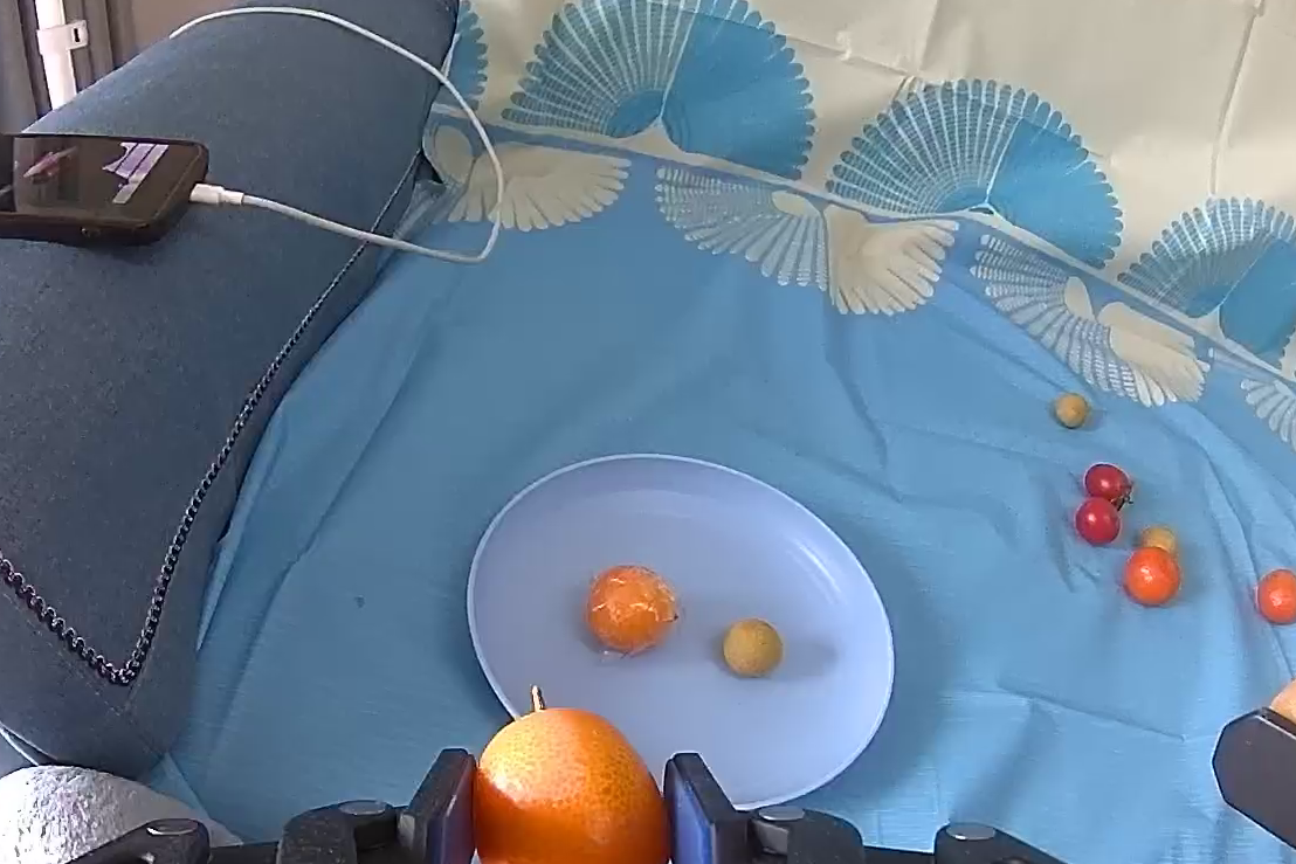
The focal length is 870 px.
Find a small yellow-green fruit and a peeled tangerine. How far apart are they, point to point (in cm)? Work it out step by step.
Small yellow-green fruit: pixel (750, 647), depth ≈ 38.3 cm
Peeled tangerine: pixel (633, 609), depth ≈ 37.4 cm
Difference across the image ≈ 5.6 cm
Depth difference = 38.3 − 37.4 = 0.9 cm
Straight-line distance = √(difference across the image² + depth difference²) = √(5.6² + 0.9²) = 5.7 cm
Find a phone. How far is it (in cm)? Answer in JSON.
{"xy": [40, 188], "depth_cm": 29.6}
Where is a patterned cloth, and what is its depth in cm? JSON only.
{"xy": [718, 340], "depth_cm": 55.9}
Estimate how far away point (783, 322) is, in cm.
58.0
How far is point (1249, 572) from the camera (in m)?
0.50
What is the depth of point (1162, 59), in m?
0.56
